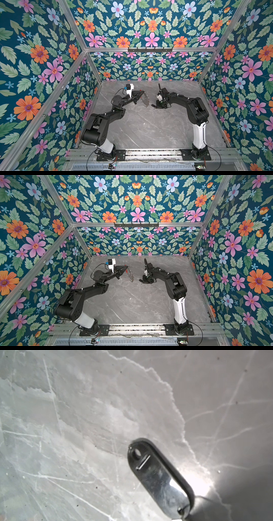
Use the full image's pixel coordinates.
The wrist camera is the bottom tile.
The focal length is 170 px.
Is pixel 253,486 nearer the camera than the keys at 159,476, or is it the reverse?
Pixel 253,486.

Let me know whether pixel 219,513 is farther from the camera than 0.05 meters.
Yep.

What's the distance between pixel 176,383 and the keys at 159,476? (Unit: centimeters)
4.8 centimeters.

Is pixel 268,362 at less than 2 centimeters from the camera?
Nope.

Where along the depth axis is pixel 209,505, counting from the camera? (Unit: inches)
3.2 inches.

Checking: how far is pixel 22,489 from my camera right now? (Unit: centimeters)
23.1 centimeters.

